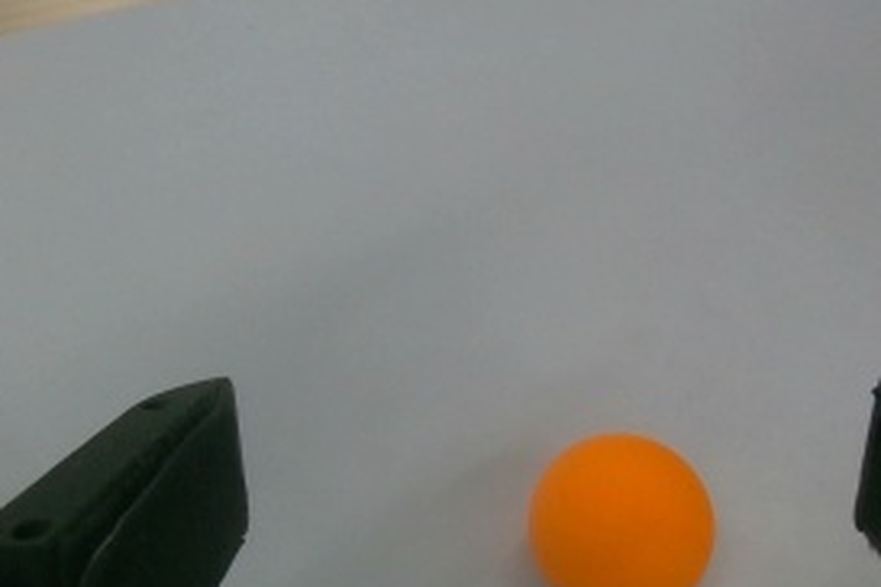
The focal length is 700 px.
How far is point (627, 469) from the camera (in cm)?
14.4
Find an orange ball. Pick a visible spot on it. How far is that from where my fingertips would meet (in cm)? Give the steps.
Where the fingertips would meet: pixel (541, 411), depth ≈ 11.4 cm
Orange ball: pixel (621, 511), depth ≈ 14.0 cm
Forward = object depth - fingertip depth = 14.0 - 11.4 = 2.6 cm
Right of the fingertips ≈ 1.8 cm
Down from the fingertips ≈ 2.2 cm
Distance = √(forward² + right² + down²) = √(2.6² + 1.8² + 2.2²) = 3.9 cm
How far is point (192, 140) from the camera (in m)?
0.245
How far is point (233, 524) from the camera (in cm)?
8.7
